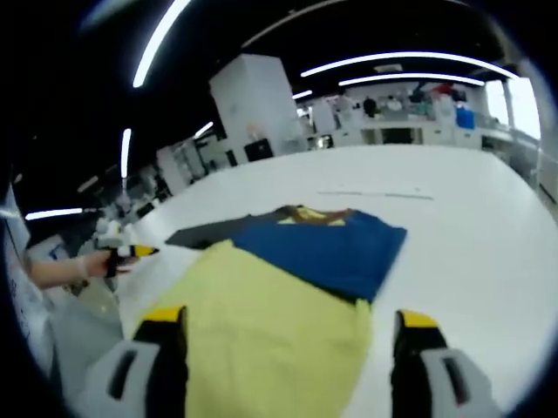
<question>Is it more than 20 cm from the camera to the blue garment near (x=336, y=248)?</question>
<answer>Yes</answer>
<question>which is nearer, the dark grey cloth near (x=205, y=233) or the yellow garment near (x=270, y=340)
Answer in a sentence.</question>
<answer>Of the two, the dark grey cloth near (x=205, y=233) and the yellow garment near (x=270, y=340), the one nearest the camera is the yellow garment.</answer>
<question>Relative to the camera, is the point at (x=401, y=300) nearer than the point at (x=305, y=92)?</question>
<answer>Yes</answer>
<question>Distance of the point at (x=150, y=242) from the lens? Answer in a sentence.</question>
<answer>The point at (x=150, y=242) has a depth from the camera of 60.0 cm.</answer>
